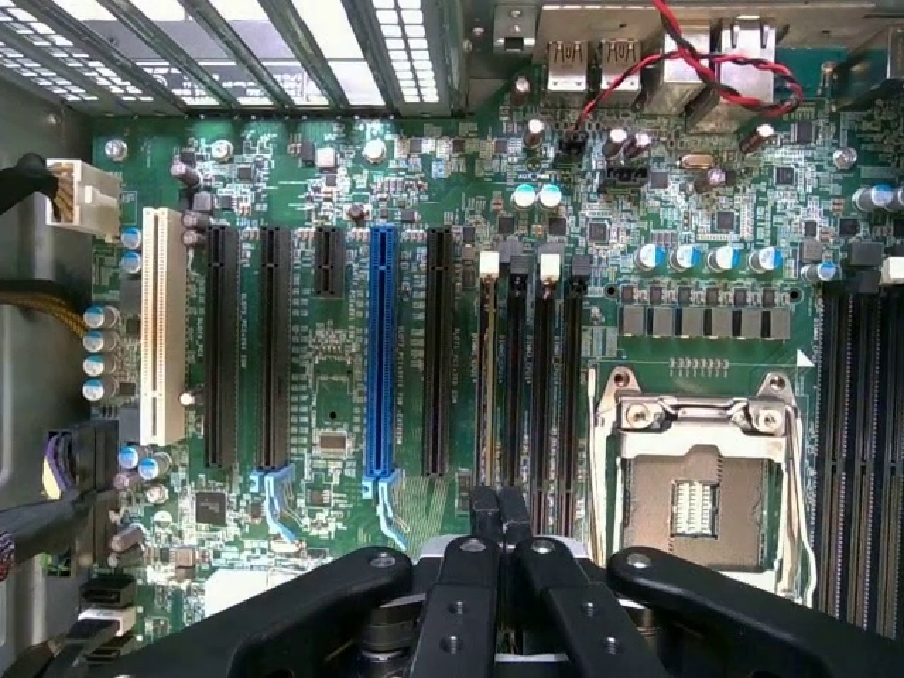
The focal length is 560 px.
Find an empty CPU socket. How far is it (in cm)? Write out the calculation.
Position in the image: (697, 488)
Edge pixels: (620, 466), (783, 474)
Size in the image = √((783 − 620)² + (474 − 466)²) = 163 px
Real size ≈ 6.0 cm
Distance = focal length × real size ÷ size in the image = 560 × 6.0 ÷ 163 = 20.6 cm
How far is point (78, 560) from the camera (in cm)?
19.3
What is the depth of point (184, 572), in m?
0.214
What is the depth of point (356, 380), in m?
0.210
